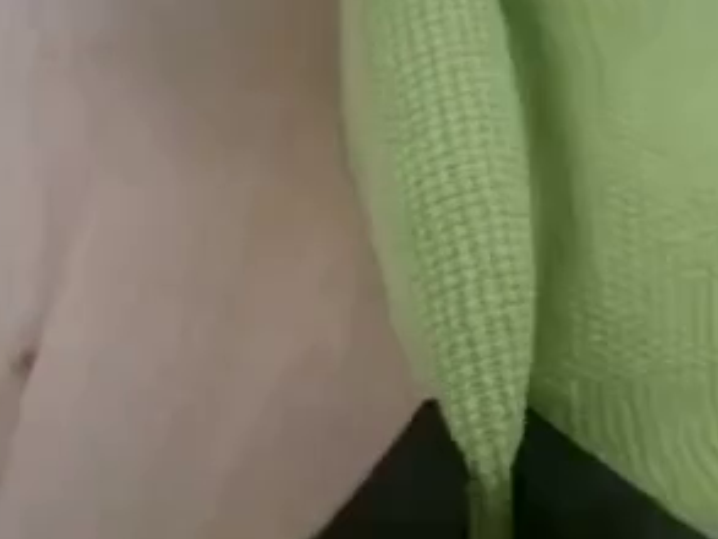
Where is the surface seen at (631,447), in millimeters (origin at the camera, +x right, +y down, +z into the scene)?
(34, 22, 97)

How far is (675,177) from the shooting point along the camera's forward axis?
10.5cm

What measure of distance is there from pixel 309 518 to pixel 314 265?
0.109ft

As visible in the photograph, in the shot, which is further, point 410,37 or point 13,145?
point 13,145

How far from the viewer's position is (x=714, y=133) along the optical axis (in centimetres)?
10.6

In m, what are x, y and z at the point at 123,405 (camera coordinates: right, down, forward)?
(-0.032, 0.018, 0.109)

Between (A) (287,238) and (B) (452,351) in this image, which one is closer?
(B) (452,351)

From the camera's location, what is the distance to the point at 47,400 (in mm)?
111

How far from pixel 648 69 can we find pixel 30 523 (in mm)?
105

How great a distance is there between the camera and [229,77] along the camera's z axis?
0.389 ft

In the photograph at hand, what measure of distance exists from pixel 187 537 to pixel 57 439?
0.075ft

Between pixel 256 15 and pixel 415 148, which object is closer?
pixel 415 148

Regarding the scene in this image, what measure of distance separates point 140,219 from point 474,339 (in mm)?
53

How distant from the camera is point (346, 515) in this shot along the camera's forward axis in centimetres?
7.3

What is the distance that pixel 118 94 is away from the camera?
4.77 inches

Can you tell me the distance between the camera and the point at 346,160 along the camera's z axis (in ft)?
0.369

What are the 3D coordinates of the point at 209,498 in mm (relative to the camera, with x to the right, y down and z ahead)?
(-19, 30, 104)

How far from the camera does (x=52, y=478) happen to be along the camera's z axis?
108 millimetres

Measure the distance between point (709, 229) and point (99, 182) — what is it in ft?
0.279

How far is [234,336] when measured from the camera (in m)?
0.109

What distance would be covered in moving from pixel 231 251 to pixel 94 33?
0.137 ft
